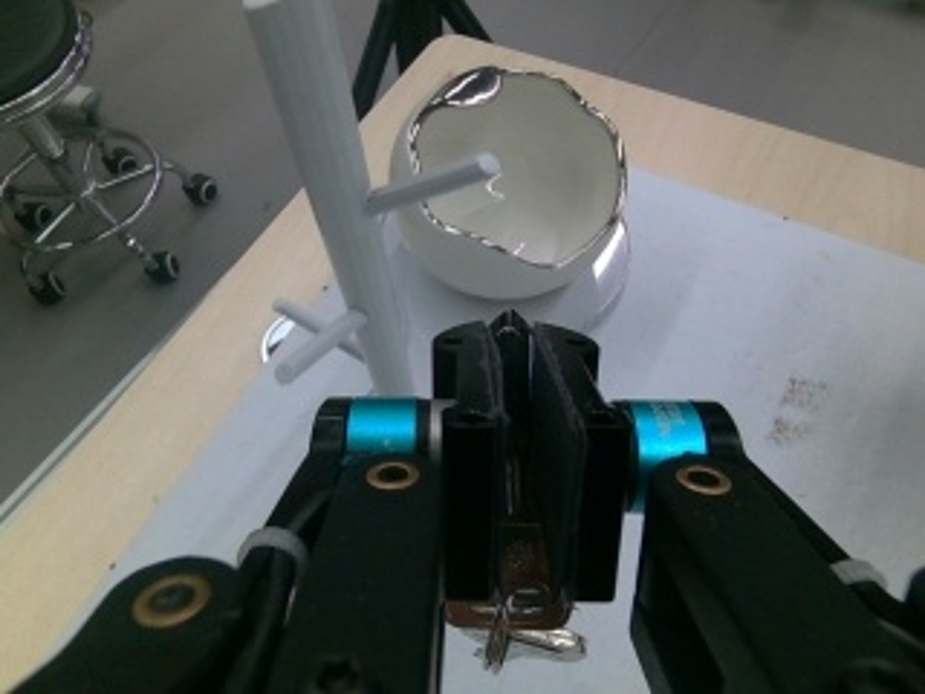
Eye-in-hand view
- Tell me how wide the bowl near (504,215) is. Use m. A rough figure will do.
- I'd estimate 0.12 metres.
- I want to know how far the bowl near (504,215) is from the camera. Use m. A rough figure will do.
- It's 0.40 metres away.
